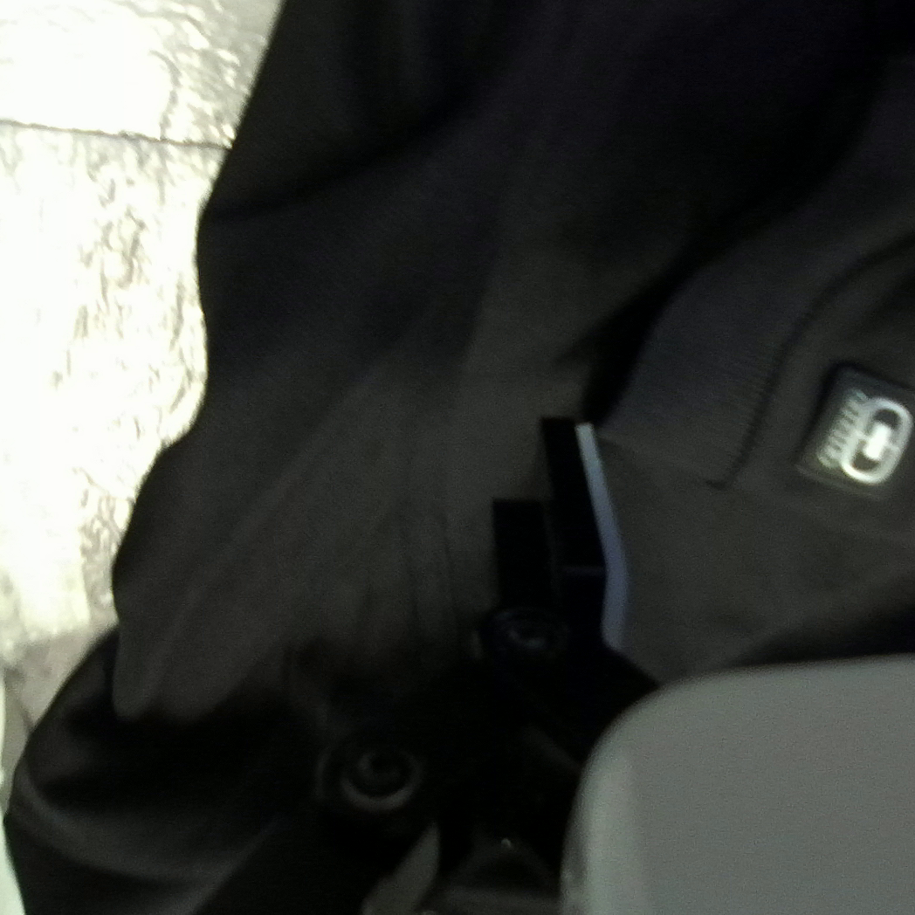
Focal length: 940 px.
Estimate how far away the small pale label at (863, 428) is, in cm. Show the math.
Real span: about 2.2 cm
Edge pixels: (838, 487), (884, 381)
Apparent span = sqrt((884 - 838)^2 + (487 - 381)^2) = 116 px
Depth = focal length * real span / apparent span = 940 * 2.2 / 116 = 17.8 cm
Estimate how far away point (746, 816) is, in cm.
6.7
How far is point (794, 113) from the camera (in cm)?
15.5
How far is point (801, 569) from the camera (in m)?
0.21
